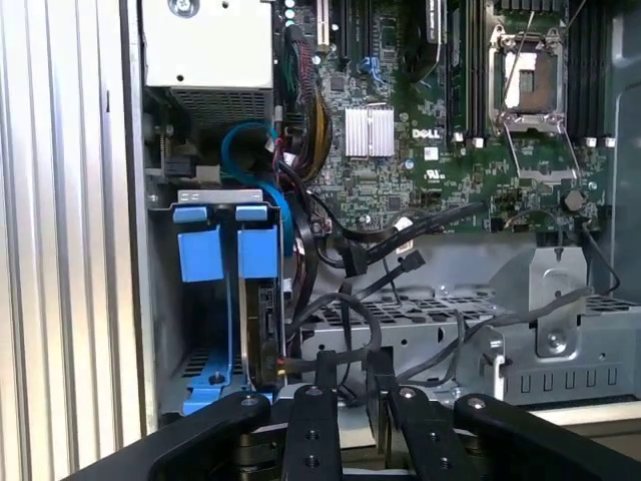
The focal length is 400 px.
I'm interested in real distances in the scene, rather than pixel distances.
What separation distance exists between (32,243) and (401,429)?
14.41 inches

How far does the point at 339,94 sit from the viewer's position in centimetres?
34.6

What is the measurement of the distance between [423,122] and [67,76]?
0.314m

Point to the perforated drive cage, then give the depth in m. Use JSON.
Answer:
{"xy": [421, 316], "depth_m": 0.313}

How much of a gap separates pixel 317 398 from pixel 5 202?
357 millimetres

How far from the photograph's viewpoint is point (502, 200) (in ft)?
1.210

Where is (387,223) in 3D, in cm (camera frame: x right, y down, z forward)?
(6.0, -1.9, 35.9)

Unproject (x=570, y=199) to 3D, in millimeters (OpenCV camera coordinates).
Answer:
(240, -43, 377)

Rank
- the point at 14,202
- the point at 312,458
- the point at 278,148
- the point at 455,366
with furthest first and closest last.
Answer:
the point at 14,202
the point at 455,366
the point at 278,148
the point at 312,458

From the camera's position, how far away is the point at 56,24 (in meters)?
0.334

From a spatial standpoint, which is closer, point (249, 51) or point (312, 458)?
point (312, 458)

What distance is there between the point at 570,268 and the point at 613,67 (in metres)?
0.222

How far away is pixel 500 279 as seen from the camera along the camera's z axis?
1.099 ft

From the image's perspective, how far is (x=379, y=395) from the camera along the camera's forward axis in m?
0.127

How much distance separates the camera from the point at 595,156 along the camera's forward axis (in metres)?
0.383

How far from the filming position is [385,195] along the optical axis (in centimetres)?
35.9

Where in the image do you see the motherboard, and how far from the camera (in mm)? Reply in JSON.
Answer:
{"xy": [401, 150], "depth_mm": 354}

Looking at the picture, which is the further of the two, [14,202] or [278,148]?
[14,202]

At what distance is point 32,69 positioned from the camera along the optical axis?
0.333m

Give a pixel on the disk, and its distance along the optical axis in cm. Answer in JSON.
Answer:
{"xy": [262, 325], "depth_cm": 22.1}
